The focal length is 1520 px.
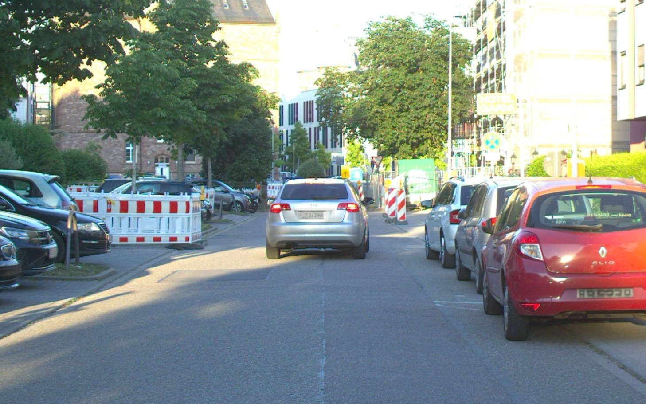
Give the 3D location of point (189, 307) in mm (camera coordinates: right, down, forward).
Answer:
(-1547, 1225, 17750)

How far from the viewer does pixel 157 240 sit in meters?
31.4

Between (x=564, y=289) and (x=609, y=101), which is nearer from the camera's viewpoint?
(x=564, y=289)

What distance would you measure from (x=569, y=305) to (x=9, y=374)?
4893 mm

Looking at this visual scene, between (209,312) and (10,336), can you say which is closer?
(10,336)

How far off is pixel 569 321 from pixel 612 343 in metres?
0.48

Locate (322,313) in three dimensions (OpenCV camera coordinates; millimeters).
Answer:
(-8, 1214, 16703)

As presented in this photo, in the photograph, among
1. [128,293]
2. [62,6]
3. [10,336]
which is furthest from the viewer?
[62,6]

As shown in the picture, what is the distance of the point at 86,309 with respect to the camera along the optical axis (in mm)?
17882

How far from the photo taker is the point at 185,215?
104 feet

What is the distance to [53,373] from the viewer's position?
40.1 ft

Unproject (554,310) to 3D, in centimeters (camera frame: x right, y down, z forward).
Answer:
(204, 95, 1334)

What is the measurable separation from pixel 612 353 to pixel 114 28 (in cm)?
1103

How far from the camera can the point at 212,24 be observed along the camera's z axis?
5507 centimetres

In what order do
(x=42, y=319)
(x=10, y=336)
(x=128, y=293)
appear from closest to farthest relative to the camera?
(x=10, y=336), (x=42, y=319), (x=128, y=293)

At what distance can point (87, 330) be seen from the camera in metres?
15.5

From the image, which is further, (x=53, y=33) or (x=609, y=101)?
(x=609, y=101)

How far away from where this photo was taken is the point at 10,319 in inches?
653

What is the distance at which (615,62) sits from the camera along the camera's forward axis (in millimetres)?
69142

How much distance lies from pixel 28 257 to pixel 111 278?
13.2 ft

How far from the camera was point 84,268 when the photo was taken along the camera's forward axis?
74.3ft

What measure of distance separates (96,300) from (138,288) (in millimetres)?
1622

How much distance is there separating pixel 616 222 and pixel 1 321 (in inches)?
262
